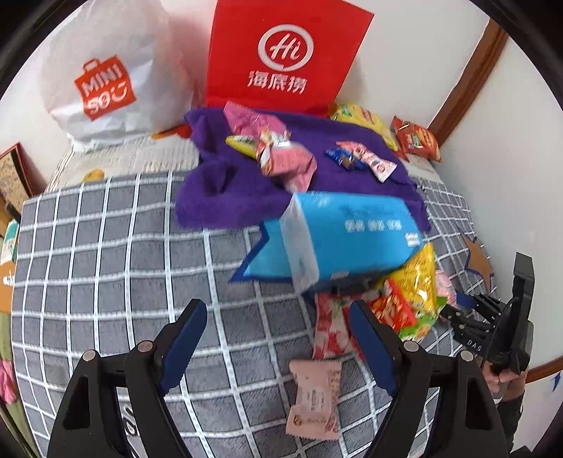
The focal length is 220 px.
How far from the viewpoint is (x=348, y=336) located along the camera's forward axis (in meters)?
0.182

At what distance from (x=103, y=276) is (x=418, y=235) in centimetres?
35.0

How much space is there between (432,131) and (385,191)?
1.629 feet

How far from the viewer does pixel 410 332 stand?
171 millimetres

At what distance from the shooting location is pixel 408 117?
1.604ft

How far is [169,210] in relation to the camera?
21.6cm

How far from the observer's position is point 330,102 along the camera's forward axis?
1.055ft

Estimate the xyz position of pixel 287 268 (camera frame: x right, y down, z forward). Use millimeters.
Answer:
(10, 24, 221)

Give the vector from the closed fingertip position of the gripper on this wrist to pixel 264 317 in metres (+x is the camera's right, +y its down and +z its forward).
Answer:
(-0.012, 0.032, 0.060)

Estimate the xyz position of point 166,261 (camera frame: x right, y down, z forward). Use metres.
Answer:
(-0.110, 0.017, 0.192)

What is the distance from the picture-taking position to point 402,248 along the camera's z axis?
0.656ft

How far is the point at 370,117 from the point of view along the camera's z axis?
1.349 ft

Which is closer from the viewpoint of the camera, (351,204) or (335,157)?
(351,204)

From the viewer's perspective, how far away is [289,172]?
8.40 inches

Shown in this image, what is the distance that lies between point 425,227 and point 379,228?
0.628 ft

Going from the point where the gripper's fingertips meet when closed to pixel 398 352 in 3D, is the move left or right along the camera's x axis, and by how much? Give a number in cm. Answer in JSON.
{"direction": "right", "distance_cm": 4.6}

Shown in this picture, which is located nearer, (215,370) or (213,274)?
(215,370)

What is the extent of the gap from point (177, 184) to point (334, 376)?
0.266 m

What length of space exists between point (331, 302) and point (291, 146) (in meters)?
0.168

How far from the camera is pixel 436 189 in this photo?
0.400 meters

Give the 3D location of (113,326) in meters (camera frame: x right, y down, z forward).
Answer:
(-0.152, 0.075, 0.147)

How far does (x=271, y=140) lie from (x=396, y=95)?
480 millimetres

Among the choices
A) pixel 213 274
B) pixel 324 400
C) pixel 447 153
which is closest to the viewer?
pixel 324 400

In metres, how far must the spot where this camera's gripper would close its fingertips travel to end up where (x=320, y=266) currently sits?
0.054

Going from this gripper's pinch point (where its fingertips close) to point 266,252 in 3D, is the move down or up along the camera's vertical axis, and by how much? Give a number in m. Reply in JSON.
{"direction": "up", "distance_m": 0.026}

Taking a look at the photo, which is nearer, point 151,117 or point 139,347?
point 139,347

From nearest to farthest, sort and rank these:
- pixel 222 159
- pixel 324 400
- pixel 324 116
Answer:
pixel 324 400
pixel 222 159
pixel 324 116
